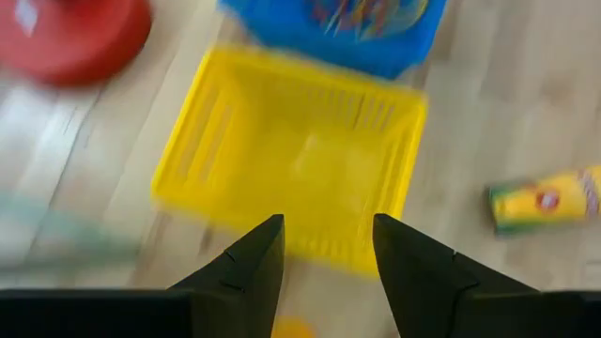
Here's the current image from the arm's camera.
How far back from the lens is pixel (177, 75)?
=> 27.0cm
How far away does pixel (290, 147) sit from the point where this was shot?
=> 24.4cm
Say which is nearer to the lens: pixel (19, 109) or pixel (238, 104).
=> pixel (238, 104)
Checking: how far is pixel (357, 36) from my camera right now?
=> 20.4cm
distance camera pixel (347, 150)
=> 24.0cm
how far away is pixel (341, 218) from the camera in this shot
=> 22.9cm
Find the real distance, not the image one, between pixel (19, 109) and pixel (238, 104).
=> 21.2cm
